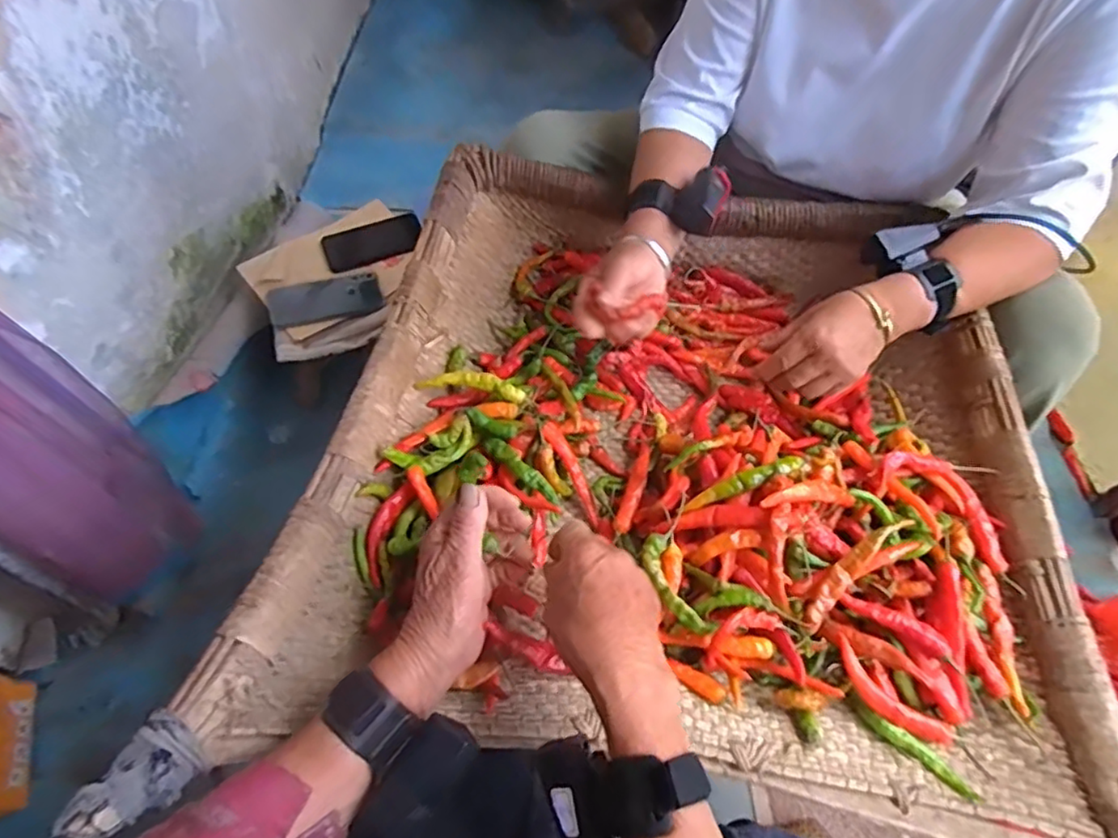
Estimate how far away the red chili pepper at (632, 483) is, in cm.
58.6
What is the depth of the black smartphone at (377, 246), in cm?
103.9
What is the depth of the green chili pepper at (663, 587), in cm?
49.1
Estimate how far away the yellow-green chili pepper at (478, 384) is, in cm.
58.3
